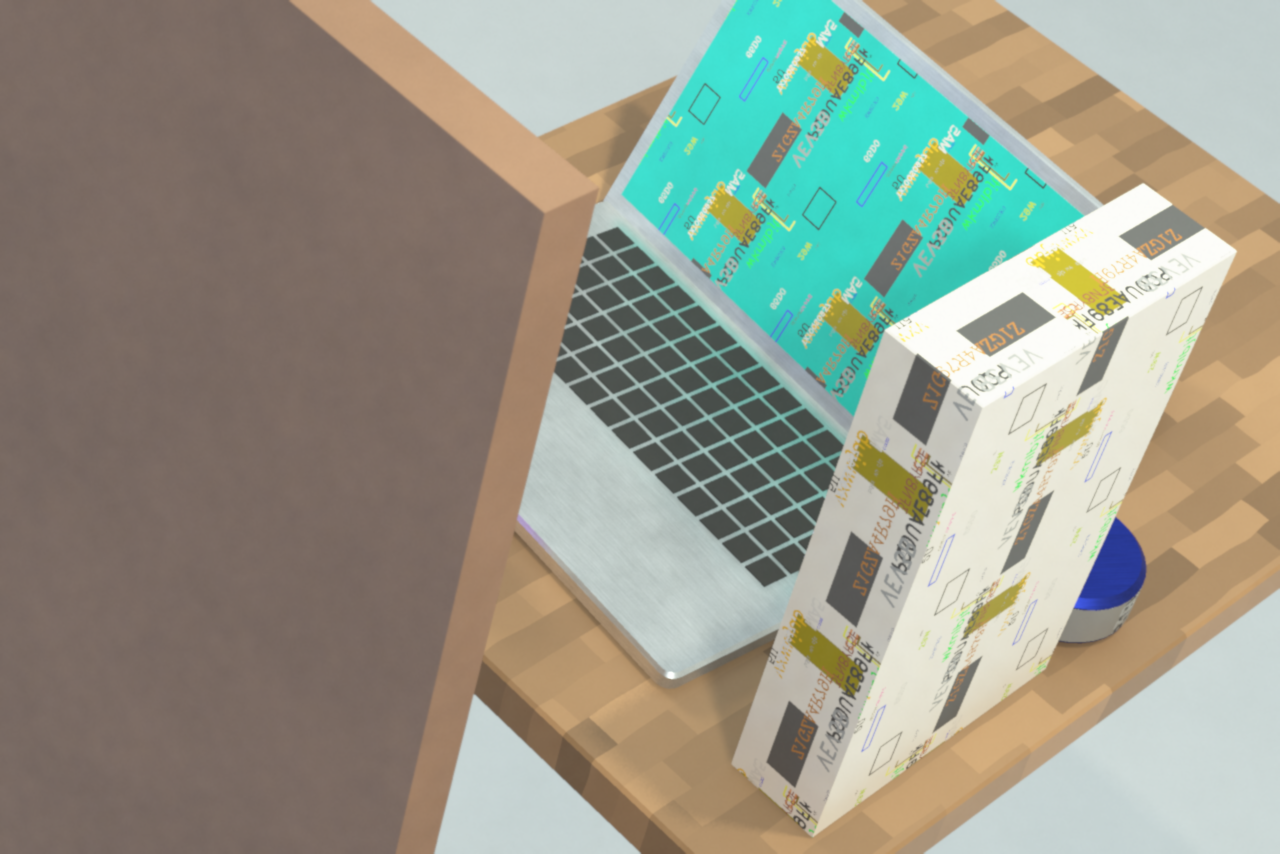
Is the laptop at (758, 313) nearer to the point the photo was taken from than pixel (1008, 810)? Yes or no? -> yes
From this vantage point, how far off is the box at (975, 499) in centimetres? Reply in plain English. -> The box at (975, 499) sits about 122 centimeters away.
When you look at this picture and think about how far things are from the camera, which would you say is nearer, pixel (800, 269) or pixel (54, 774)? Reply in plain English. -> Pixel (54, 774), by the look of it.
